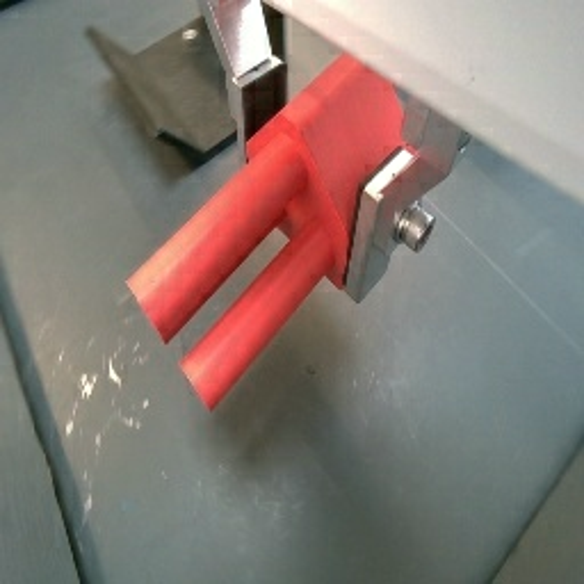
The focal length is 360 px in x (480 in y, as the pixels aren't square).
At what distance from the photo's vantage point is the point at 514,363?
0.193 metres

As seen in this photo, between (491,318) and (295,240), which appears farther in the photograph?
(491,318)

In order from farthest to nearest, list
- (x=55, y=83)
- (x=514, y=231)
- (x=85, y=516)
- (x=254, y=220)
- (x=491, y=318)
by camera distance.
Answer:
(x=55, y=83), (x=514, y=231), (x=491, y=318), (x=85, y=516), (x=254, y=220)

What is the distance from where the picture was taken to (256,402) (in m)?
0.191

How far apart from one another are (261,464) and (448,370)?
0.107 meters

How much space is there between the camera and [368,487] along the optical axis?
0.172 meters

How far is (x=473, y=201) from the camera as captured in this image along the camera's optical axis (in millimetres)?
239

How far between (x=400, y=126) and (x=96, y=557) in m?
0.196

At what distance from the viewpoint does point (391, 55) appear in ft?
0.218

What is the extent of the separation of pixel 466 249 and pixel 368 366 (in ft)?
0.294

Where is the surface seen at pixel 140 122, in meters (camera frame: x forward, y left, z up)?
(0.284, 0.116, 0.103)

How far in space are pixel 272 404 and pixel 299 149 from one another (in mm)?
105

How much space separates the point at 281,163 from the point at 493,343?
0.491 feet

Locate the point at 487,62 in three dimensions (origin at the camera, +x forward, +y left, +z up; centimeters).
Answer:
(5.6, -3.2, 2.7)

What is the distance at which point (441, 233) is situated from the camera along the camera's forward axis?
0.753ft

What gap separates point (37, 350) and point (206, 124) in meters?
0.161

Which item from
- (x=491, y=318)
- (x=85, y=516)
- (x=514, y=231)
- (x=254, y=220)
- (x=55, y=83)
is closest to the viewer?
(x=254, y=220)

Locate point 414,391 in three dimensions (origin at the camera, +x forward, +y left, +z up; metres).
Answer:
(0.190, -0.069, -0.039)

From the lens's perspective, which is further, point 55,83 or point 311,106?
point 55,83

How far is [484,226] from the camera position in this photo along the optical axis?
0.756 ft

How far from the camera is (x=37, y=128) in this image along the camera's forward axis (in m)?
0.286

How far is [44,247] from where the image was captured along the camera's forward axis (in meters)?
0.238

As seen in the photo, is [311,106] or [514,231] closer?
[311,106]
